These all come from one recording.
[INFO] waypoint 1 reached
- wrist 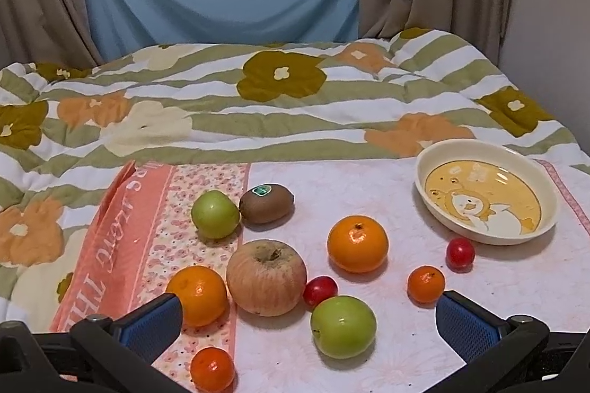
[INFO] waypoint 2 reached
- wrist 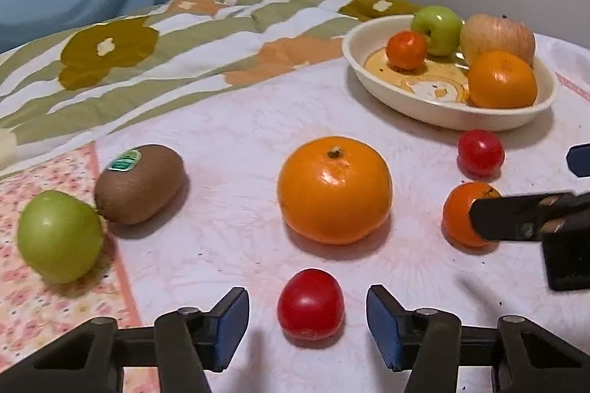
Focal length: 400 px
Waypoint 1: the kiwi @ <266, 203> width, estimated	6.3 centimetres
